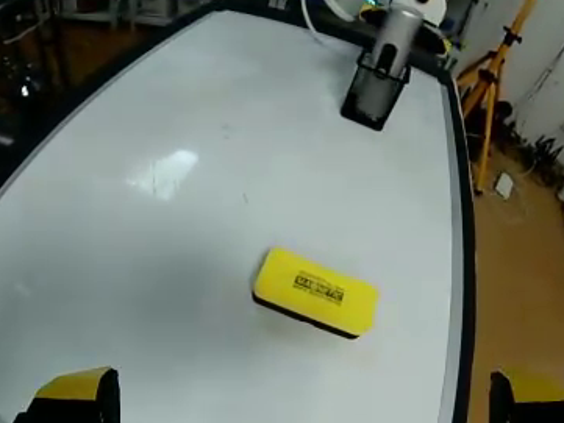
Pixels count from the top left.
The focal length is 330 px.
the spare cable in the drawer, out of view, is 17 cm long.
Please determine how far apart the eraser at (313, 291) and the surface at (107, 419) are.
23.5 cm
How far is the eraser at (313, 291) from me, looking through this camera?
28.8 cm
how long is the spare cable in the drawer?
17 cm
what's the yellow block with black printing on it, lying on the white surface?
it's a magnetic whiteboard eraser.
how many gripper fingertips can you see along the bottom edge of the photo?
two
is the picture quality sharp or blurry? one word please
blurry
